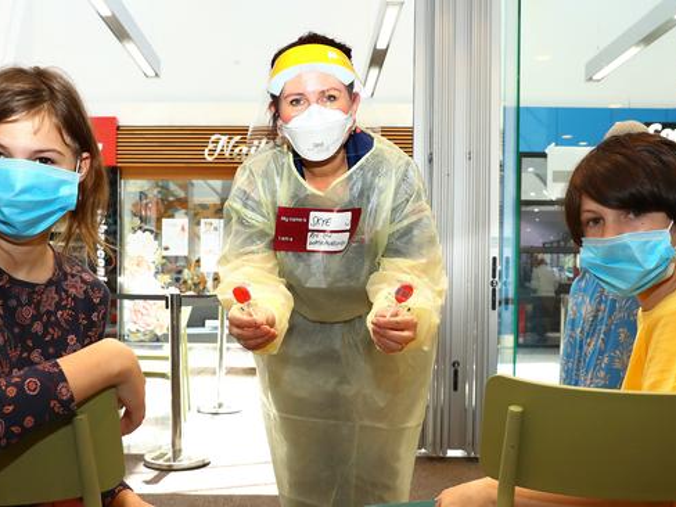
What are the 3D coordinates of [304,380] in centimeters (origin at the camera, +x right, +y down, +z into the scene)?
(-9, 32, 192)

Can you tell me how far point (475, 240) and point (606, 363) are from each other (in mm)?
2733

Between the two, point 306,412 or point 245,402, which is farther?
point 245,402

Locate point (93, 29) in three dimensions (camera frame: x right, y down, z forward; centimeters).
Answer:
(-224, -205, 688)

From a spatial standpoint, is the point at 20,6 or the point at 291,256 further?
the point at 20,6

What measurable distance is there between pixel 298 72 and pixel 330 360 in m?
0.71

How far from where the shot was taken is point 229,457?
15.0ft

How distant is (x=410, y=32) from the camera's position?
6.89 meters

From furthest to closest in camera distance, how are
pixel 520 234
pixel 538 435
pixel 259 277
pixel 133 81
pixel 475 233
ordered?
pixel 133 81 > pixel 475 233 > pixel 520 234 > pixel 259 277 > pixel 538 435

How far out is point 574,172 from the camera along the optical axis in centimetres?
147

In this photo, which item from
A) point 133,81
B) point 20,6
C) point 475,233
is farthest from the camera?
point 133,81

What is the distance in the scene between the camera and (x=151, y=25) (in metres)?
6.73

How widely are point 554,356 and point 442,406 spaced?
1753 mm

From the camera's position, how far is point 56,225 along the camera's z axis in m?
1.37

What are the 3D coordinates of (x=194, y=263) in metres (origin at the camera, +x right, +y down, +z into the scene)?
(-1.77, 0.13, 9.37)

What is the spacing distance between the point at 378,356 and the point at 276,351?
289 millimetres

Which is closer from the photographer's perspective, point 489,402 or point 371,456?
point 489,402

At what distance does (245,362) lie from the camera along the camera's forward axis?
863 cm

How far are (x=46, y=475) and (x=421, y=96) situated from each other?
3767 millimetres

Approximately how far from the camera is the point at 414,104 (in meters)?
4.46

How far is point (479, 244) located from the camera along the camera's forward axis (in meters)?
4.36

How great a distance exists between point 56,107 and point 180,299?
11.3ft

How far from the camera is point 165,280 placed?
19.6 ft
